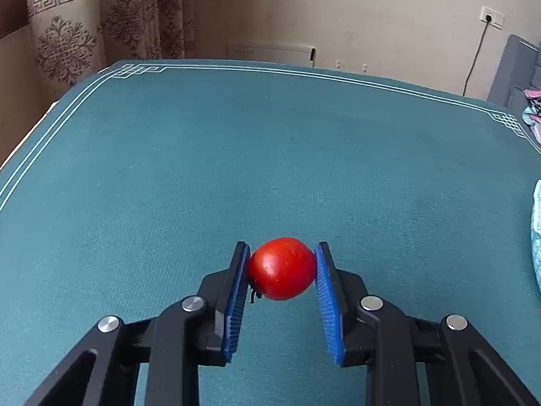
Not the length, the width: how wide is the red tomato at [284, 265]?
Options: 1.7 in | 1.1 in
1.1 in
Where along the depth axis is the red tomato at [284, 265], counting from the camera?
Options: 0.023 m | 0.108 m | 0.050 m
0.108 m
